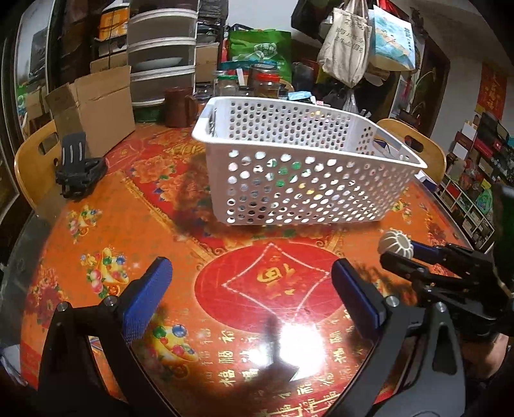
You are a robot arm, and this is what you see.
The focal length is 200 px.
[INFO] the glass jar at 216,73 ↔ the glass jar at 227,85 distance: 13.5 cm
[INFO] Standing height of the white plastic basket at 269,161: 12.5 cm
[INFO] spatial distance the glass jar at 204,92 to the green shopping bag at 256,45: 65.8 cm
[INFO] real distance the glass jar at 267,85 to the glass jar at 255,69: 7.9 cm
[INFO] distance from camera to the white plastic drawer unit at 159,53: 42.9 cm
